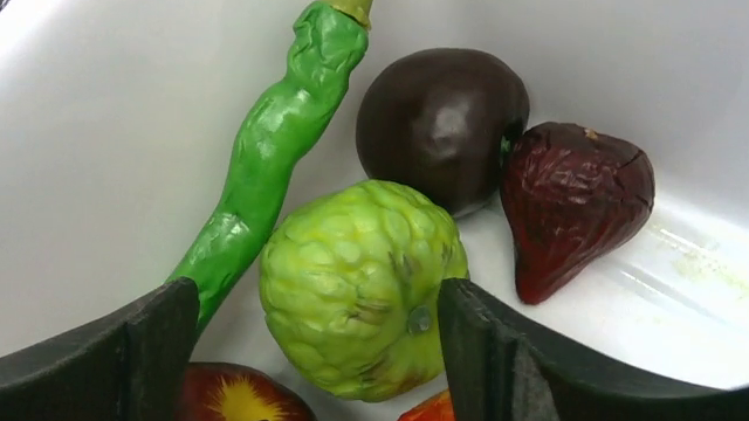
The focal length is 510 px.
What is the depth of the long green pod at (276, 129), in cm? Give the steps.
Physical size ~ 2.2 cm
Opposite edges: (248, 114), (312, 148)
Size in the image = sqrt((312 - 248)**2 + (148 - 114)**2) = 72 px
Distance from the camera = focal length * physical size / size in the image = 510 * 2.2 / 72 = 15.6 cm
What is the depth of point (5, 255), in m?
0.137
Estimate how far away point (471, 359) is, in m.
0.116
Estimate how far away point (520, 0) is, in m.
0.155
